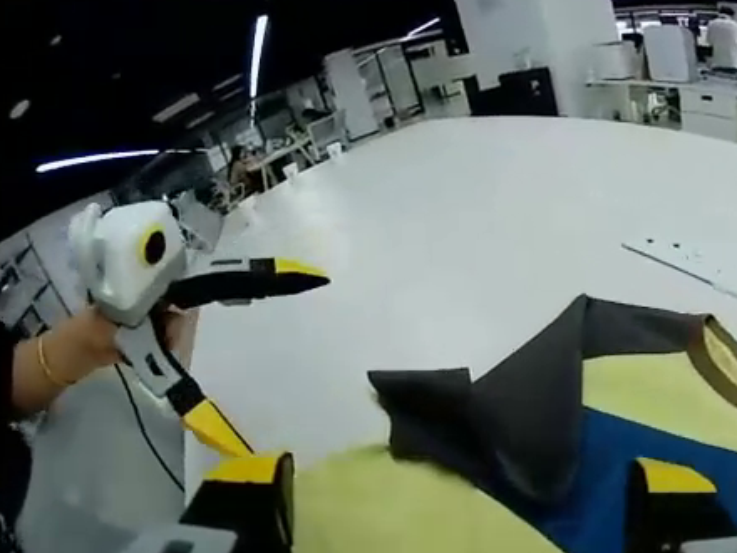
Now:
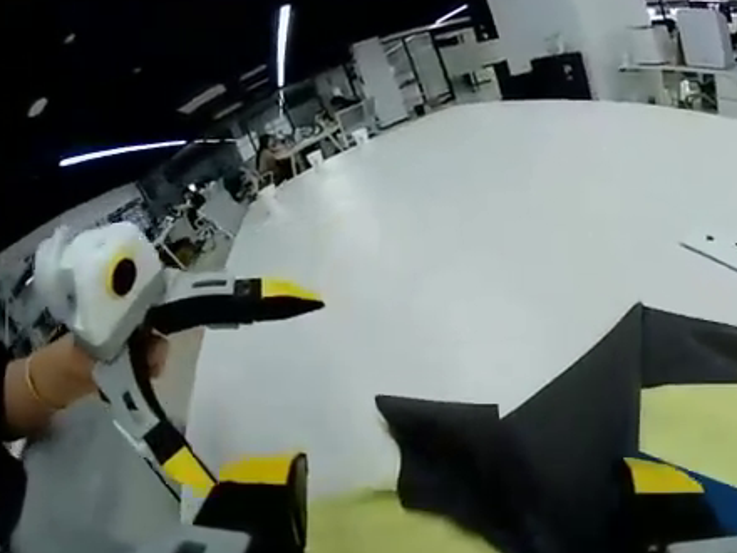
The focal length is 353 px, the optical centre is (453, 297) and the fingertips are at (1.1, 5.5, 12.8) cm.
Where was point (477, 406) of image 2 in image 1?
[452, 370]
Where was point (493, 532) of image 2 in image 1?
[468, 469]
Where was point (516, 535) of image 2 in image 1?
[488, 470]
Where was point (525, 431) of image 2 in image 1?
[493, 389]
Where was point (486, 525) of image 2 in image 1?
[463, 465]
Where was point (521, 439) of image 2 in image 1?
[490, 396]
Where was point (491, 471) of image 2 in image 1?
[466, 422]
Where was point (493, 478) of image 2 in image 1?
[468, 427]
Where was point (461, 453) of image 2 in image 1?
[441, 410]
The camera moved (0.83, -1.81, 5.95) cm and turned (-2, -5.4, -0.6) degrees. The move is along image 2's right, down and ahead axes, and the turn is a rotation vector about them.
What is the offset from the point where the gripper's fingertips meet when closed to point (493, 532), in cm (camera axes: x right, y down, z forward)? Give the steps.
Match in image 1: (468, 469)
Lens distortion: too large to triangulate
Depth by eye ≈ 16.0 cm
Right of the camera ≈ 2.1 cm
Down from the camera ≈ 12.7 cm
Offset = (right, down, depth) − fingertips = (2.1, 12.7, 16.0) − (1.1, 5.5, 12.8) = (1.0, 7.2, 3.2) cm
If I closed now, would that point be between the fingertips? no
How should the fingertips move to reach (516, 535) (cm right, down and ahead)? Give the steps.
Match in image 1: (488, 470)
Lens distortion: too large to triangulate
Depth by eye ≈ 15.3 cm
Right of the camera ≈ 3.3 cm
Down from the camera ≈ 12.5 cm
Offset = (right, down, depth) − fingertips = (3.3, 12.5, 15.3) − (1.1, 5.5, 12.8) = (2.2, 7.0, 2.5) cm
If I closed now, would that point be between the fingertips? no
